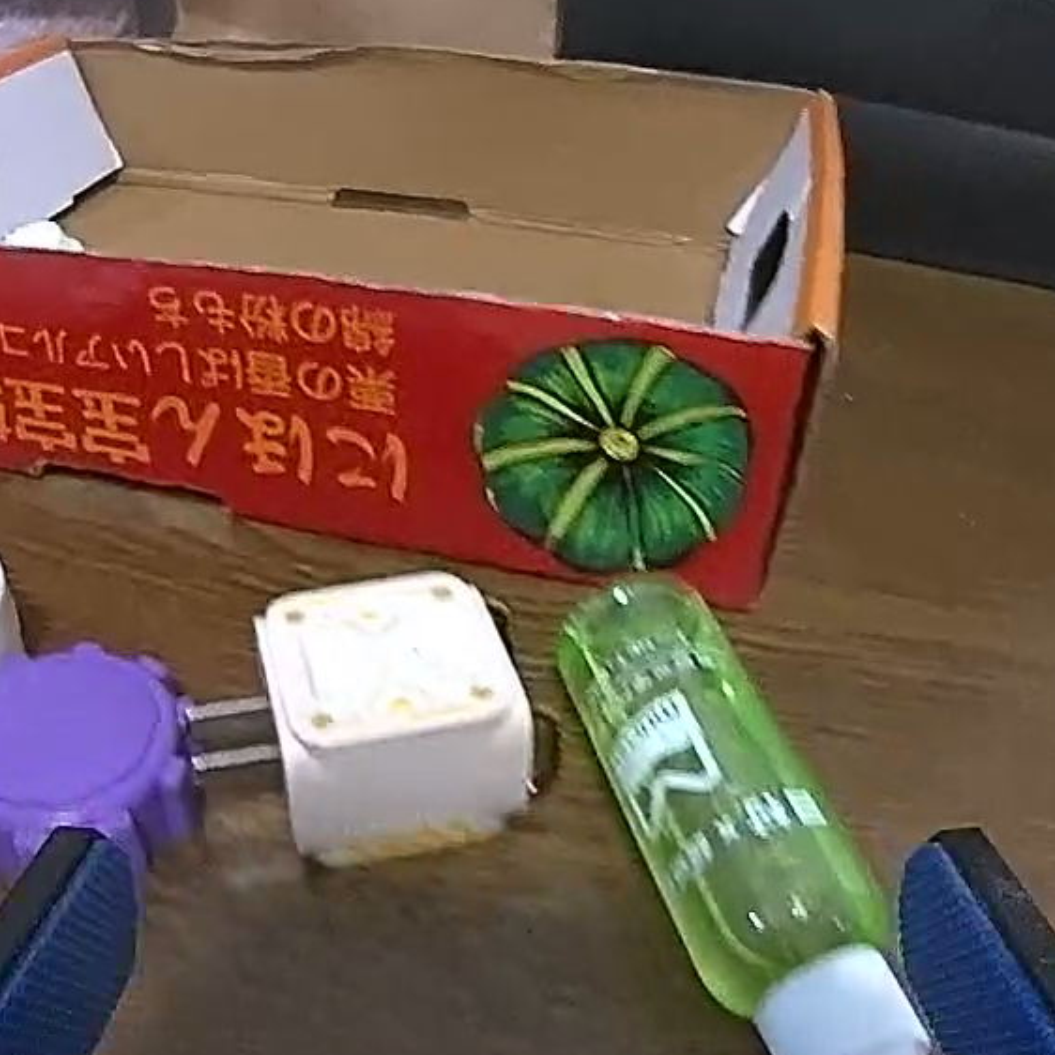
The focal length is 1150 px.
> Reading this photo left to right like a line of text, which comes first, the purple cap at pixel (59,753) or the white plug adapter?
The purple cap
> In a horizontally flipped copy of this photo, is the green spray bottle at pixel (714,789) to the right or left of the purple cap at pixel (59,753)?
Left
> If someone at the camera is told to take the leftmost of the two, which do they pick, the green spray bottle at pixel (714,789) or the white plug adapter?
The white plug adapter
